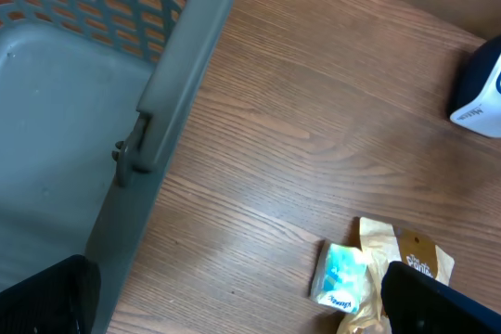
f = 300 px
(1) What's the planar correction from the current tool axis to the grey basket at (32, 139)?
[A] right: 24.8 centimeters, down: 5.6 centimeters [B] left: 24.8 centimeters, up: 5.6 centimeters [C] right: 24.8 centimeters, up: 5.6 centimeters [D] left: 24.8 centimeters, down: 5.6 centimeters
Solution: D
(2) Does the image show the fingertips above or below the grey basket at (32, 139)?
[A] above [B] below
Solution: B
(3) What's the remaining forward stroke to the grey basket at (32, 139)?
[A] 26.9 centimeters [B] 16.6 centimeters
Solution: A
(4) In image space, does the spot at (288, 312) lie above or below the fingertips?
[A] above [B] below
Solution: B
